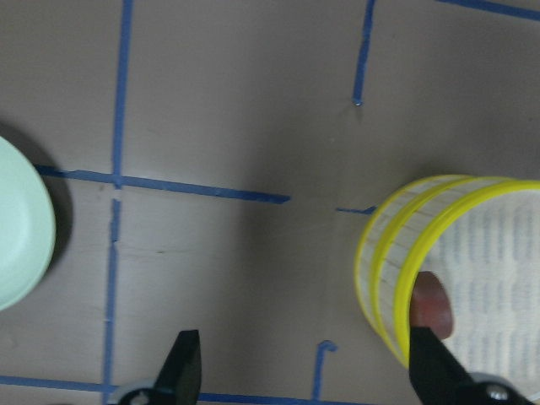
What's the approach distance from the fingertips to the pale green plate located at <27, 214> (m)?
approx. 0.249 meters
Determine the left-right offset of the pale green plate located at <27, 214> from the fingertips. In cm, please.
left 27.0 centimeters
